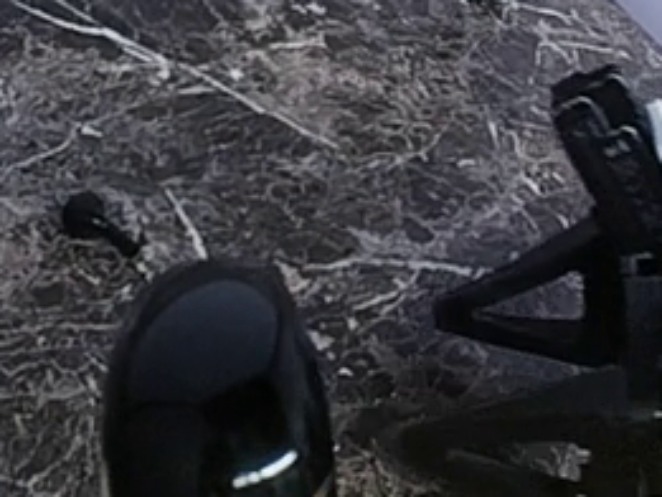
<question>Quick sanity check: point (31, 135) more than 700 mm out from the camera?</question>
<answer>no</answer>
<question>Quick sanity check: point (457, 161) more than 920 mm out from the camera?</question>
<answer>no</answer>
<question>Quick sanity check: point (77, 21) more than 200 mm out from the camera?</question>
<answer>yes</answer>
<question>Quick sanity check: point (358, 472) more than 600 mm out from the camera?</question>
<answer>no</answer>
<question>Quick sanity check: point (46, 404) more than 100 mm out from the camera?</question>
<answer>yes</answer>
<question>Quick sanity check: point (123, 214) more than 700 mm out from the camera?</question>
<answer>no</answer>
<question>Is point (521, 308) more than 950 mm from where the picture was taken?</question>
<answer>no</answer>
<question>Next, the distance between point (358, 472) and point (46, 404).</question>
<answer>~111 mm</answer>
